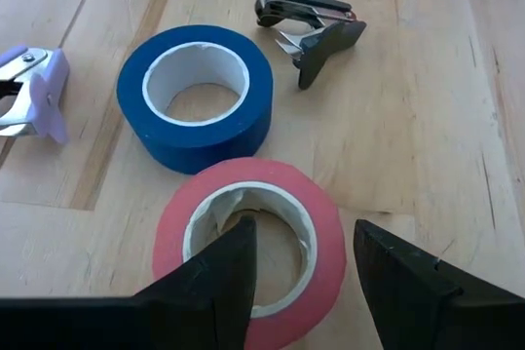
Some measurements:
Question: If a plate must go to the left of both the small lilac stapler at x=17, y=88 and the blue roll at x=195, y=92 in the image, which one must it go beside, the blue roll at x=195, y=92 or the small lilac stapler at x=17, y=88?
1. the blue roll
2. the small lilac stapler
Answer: 2. the small lilac stapler

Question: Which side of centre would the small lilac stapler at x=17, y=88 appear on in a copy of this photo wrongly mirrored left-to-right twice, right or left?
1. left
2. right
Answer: 1. left

